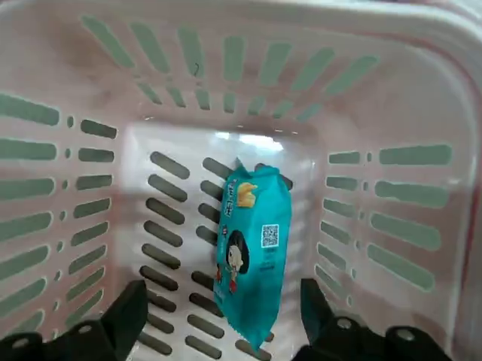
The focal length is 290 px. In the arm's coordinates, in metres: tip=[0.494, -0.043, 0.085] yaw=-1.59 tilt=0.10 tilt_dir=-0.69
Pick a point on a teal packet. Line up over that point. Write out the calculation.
Teal packet: at (252, 248)
Going straight down, the gripper lands at: (225, 258)
Error right in the picture ≈ 0.018 m
Error up in the picture ≈ 0.011 m
Picture right, in the arm's axes = (cos(yaw), sin(yaw)) = (cos(-1.59), sin(-1.59)) = (-0.019, -1.000)
Picture up, in the arm's axes = (-sin(yaw), cos(yaw)) = (1.000, -0.019)
Move = error right × picture right + error up × picture up = 0.018 × (-0.019, -1.000) + 0.011 × (1.000, -0.019) = (0.011, -0.018) m
New position = tip + move = (0.494, -0.043) + (0.011, -0.018) = (0.505, -0.061) m
Length of the move = √(0.011² + (-0.018)²) = 0.021 m
Already lined up (within 0.02 m)? 0.021 ≥ 0.02, so no
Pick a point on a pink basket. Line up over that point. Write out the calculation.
Pink basket: at (392, 98)
Going straight down, the gripper lands at: (225, 258)
Error right in the picture ≈ 0.072 m
Error up in the picture ≈ 0.091 m
Picture right, in the arm's axes = (cos(yaw), sin(yaw)) = (cos(-1.59), sin(-1.59)) = (-0.019, -1.000)
Picture up, in the arm's axes = (-sin(yaw), cos(yaw)) = (1.000, -0.019)
Move = error right × picture right + error up × picture up = 0.072 × (-0.019, -1.000) + 0.091 × (1.000, -0.019) = (0.090, -0.074) m
New position = tip + move = (0.494, -0.043) + (0.090, -0.074) = (0.584, -0.117) m
Length of the move = √(0.090² + (-0.074)²) = 0.117 m
Already lined up (within 0.02 m)? 0.117 ≥ 0.02, so no
